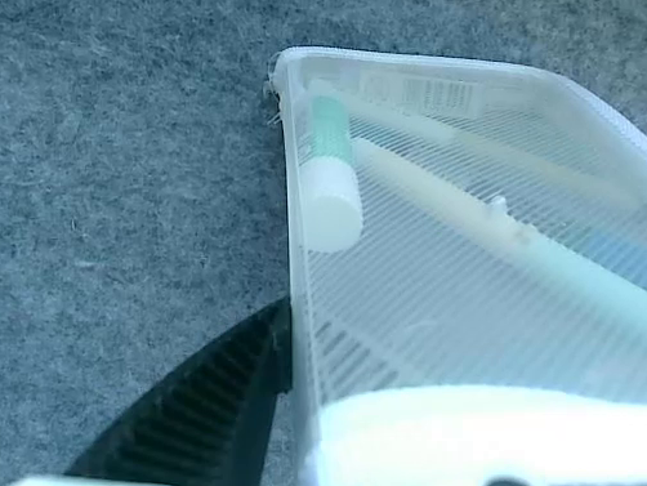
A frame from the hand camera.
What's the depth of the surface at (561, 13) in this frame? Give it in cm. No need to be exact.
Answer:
The surface at (561, 13) sits about 28 cm away.
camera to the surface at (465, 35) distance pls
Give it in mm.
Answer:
276 mm.
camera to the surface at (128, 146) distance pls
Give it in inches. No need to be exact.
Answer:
Its depth is about 11 in.
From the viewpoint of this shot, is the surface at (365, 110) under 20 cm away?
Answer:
No
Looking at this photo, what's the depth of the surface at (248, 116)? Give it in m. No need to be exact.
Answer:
I'd say 0.27 m.
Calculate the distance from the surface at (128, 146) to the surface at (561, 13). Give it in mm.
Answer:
214 mm or so.
